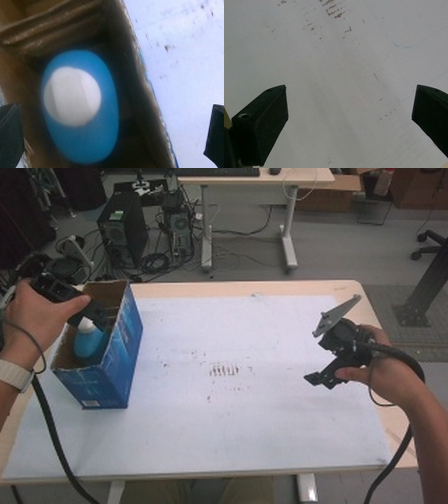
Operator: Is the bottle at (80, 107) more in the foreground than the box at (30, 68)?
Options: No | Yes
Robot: Yes
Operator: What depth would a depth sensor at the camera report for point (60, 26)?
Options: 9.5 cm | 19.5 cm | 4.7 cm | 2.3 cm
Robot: 19.5 cm
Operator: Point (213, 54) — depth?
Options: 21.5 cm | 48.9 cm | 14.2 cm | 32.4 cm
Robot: 32.4 cm
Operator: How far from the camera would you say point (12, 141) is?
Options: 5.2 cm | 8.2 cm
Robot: 8.2 cm
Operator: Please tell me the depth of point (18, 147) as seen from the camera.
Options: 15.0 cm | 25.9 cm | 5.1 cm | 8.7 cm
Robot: 8.7 cm
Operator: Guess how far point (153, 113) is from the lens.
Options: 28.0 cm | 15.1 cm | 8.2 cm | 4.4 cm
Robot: 15.1 cm
